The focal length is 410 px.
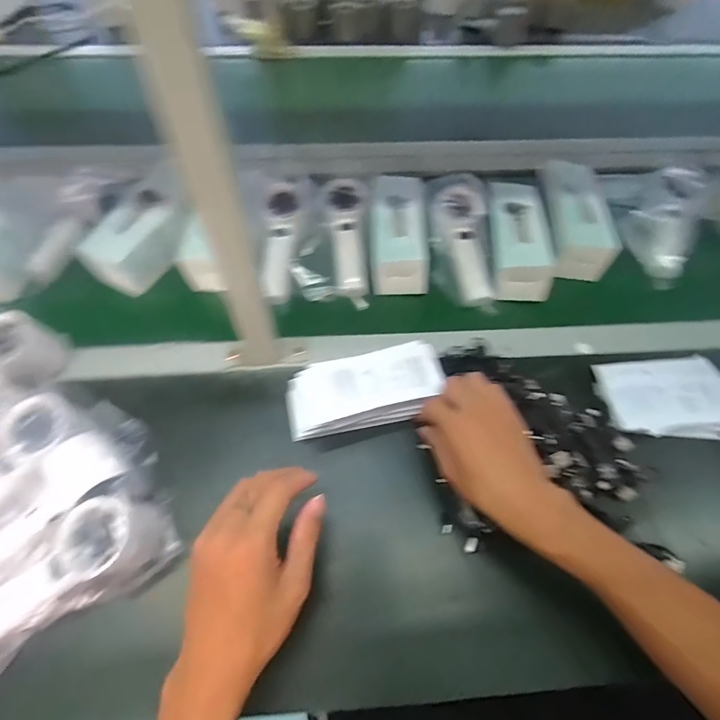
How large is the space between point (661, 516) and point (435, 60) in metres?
1.041

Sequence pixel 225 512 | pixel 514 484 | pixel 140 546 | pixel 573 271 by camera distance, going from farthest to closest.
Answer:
pixel 573 271 > pixel 140 546 > pixel 514 484 > pixel 225 512

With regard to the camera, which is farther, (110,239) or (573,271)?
(573,271)

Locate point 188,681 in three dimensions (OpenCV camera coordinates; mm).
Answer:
(-101, 189, 243)

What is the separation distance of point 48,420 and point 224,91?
0.961m

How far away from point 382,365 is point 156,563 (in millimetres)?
268

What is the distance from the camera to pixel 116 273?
0.500 meters

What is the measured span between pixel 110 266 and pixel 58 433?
21.6 cm

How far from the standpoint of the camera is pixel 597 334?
48.8 cm

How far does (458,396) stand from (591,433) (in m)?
0.152

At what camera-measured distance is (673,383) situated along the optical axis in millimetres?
446

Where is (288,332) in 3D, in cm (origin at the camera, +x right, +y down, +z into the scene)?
(-9.2, -3.5, 52.9)

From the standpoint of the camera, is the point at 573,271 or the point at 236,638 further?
the point at 573,271

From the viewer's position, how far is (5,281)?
19.59 inches

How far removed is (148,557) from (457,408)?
0.980 feet

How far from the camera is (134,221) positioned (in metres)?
0.505

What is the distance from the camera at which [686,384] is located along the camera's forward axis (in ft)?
1.465

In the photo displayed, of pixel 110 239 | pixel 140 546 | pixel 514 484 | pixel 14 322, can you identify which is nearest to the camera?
pixel 514 484

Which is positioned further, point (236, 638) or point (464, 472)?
point (464, 472)

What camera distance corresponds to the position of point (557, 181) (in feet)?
1.953

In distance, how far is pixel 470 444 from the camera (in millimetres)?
337

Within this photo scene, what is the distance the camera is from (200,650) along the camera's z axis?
24.4cm

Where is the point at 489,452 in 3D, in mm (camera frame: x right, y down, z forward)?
(104, 74, 330)
